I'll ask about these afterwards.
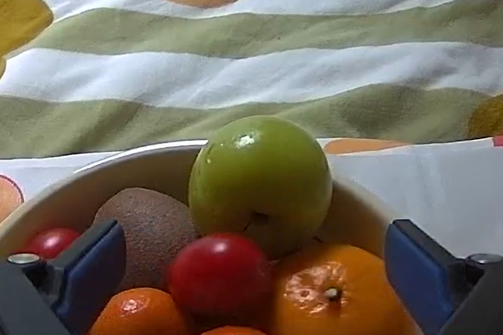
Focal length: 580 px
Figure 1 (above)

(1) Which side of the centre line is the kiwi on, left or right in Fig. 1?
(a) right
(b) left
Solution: b
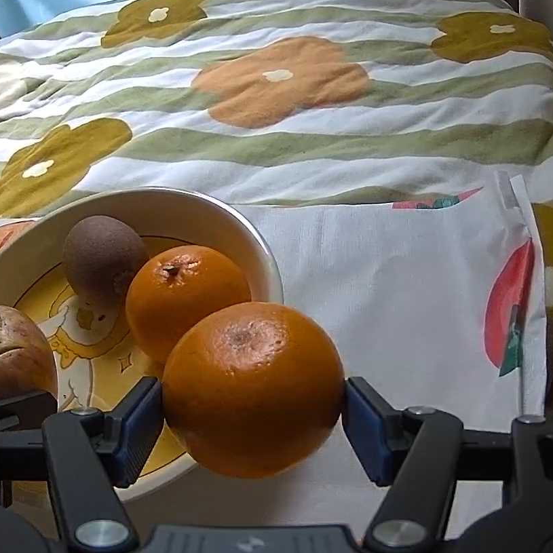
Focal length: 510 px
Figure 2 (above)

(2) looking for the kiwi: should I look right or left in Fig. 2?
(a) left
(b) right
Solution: a
